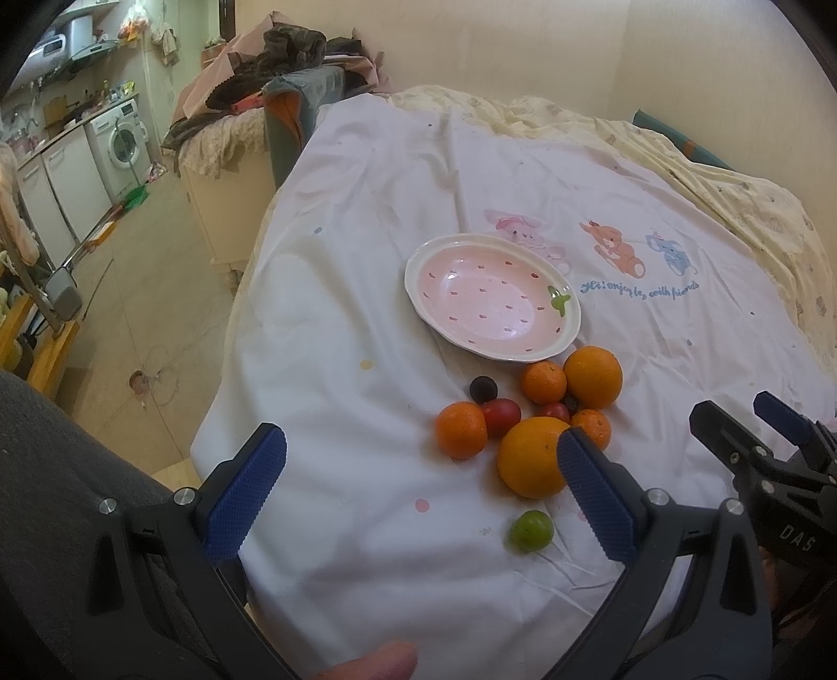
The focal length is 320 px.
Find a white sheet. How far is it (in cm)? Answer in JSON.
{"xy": [335, 360], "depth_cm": 26.1}
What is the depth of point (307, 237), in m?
0.347
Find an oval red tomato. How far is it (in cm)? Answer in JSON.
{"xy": [501, 414], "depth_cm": 24.8}
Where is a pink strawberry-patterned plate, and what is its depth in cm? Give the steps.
Pixel: (492, 298)
Endpoints: (406, 266), (579, 329)
Size in pixels = sqrt((579 - 406)^2 + (329 - 266)^2) = 184 px
Real size ≈ 19.8 cm
Depth = focal length * real size / size in pixels = 320 * 19.8 / 184 = 34.4 cm
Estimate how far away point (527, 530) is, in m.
0.176
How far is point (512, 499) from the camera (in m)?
0.210
